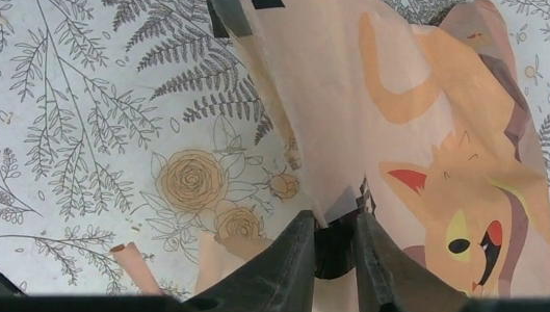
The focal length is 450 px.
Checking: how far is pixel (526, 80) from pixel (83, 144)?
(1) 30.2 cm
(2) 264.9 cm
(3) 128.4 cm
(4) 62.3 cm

1

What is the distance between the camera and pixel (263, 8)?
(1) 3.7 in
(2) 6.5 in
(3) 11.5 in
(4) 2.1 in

2

